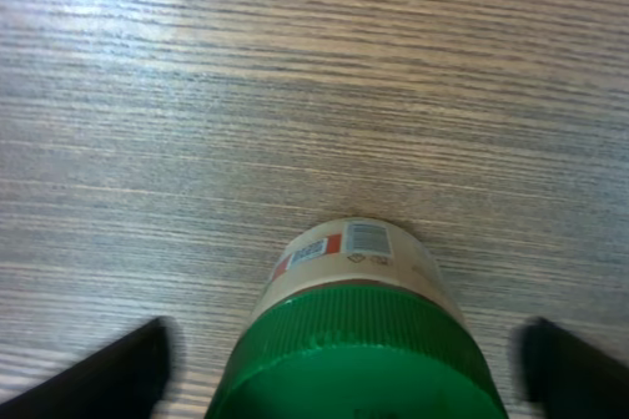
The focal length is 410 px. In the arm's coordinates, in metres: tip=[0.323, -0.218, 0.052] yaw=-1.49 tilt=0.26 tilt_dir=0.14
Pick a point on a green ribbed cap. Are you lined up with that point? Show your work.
Green ribbed cap: pixel (358, 349)
Spot straight below the gripper: (349, 338)
Error right in the image: about 0.003 m
Error up in the image: about 0.008 m, after correcting for the viewing angle (in raw pixels, the point is below the landing spot)
Image right, in the arm's axes = (cos(yaw), sin(yaw)) = (cos(-1.49), sin(-1.49)) = (0.081, -0.997)
Image up, in the arm's axes = (-sin(yaw), cos(yaw)) = (0.997, 0.081)
Move = error right * image right + error up * image up = 0.003 * (0.081, -0.997) + 0.008 * (0.997, 0.081) = (0.008, -0.002) m
Goal = tip + move = (0.323, -0.218) + (0.008, -0.002) = (0.331, -0.220) m
Length of the move = sqrt(0.008^2 + (-0.002)^2) = 0.008 m
Lined up (within 0.02 m)? 0.008 < 0.02, so yes
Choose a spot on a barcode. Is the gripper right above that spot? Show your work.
Barcode: pixel (367, 237)
Spot straight below the gripper: (349, 338)
Error right in the image: about 0.005 m
Error up in the image: about 0.014 m
Image right, in the arm's axes = (cos(yaw), sin(yaw)) = (cos(-1.49), sin(-1.49)) = (0.081, -0.997)
Image up, in the arm's axes = (-sin(yaw), cos(yaw)) = (0.997, 0.081)
Move = error right * image right + error up * image up = 0.005 * (0.081, -0.997) + 0.014 * (0.997, 0.081) = (0.014, -0.004) m
Goal = tip + move = (0.323, -0.218) + (0.014, -0.004) = (0.337, -0.222) m
Length of the move = sqrt(0.014^2 + (-0.004)^2) = 0.015 m
Lined up (within 0.02 m)? 0.015 < 0.02, so yes
